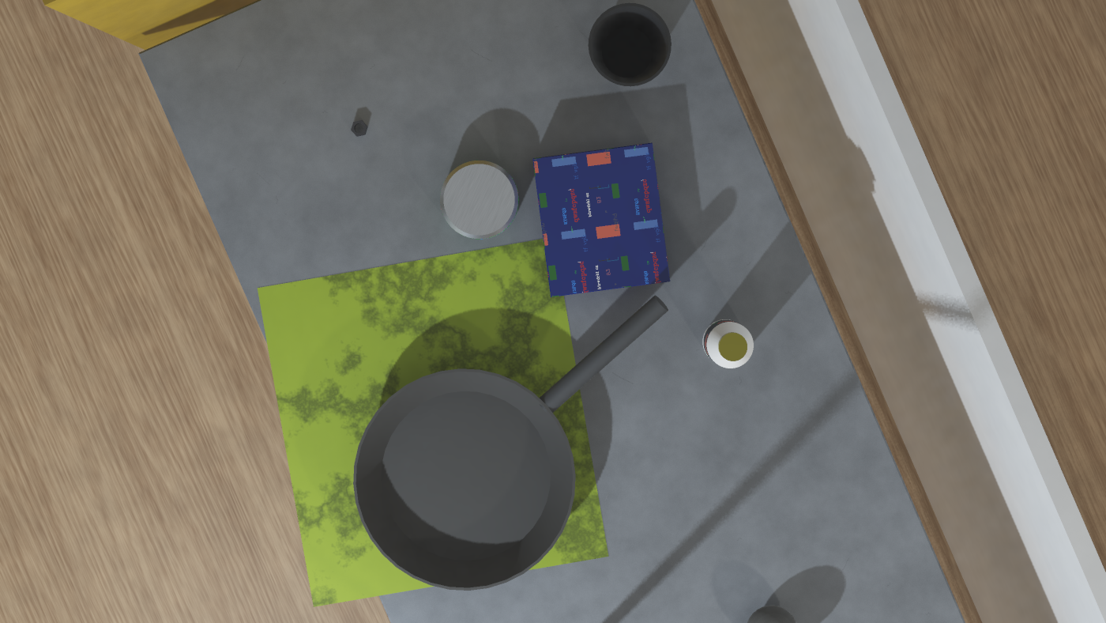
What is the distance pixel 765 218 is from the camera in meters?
2.544

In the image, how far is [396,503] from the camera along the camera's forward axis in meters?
2.551

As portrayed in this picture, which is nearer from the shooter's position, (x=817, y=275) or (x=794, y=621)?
(x=794, y=621)

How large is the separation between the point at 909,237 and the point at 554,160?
38.7 cm

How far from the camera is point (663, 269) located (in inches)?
98.79

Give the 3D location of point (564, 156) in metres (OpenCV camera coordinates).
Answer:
(0.012, -0.166, 2.506)

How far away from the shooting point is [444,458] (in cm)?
254.9

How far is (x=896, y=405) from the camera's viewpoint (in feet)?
10.775

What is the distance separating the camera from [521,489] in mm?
2550

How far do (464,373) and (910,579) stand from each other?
541 millimetres

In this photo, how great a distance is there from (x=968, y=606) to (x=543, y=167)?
1238 millimetres

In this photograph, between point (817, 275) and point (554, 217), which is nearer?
point (554, 217)

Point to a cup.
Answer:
[630,44]

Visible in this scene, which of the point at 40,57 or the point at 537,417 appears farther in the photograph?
the point at 40,57

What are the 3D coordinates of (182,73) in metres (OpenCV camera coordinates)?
(-0.404, -0.259, 2.541)

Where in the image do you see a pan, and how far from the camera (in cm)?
(475, 470), 255.0 cm

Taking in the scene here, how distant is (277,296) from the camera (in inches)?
100.32

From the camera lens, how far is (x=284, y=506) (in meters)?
3.403

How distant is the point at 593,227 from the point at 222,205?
408 mm
